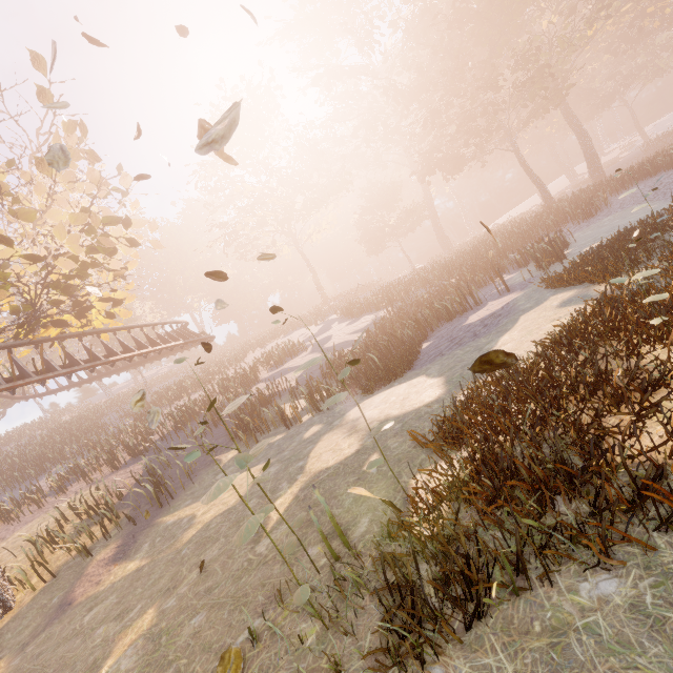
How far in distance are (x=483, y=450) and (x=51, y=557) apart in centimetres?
1523

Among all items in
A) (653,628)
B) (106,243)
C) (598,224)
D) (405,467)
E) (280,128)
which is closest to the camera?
(653,628)

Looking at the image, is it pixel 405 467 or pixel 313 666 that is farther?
pixel 405 467

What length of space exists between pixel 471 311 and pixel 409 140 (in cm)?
3299

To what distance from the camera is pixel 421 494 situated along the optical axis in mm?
4602

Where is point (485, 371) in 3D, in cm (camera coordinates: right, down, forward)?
(67, 16, 152)

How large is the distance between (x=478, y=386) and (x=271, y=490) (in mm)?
5335

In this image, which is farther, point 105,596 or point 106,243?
point 106,243

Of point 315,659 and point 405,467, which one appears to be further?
point 405,467

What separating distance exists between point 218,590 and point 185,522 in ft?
16.9

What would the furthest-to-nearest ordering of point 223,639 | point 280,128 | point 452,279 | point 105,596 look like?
point 280,128, point 452,279, point 105,596, point 223,639

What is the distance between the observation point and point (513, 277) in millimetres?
17656

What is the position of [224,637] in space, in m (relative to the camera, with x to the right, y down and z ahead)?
(-1.38, 3.72, 4.16)

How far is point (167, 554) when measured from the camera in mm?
7977

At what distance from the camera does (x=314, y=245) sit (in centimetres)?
7338

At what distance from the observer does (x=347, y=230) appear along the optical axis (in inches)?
2741

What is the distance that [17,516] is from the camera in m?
16.8

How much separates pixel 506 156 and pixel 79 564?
7551cm

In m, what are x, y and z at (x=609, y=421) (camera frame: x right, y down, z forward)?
(3.13, 0.97, 3.86)

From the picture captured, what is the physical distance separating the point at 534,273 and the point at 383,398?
10.1 metres

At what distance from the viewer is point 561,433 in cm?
402

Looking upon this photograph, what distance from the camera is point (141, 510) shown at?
1202 centimetres

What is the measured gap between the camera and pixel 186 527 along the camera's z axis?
909 cm
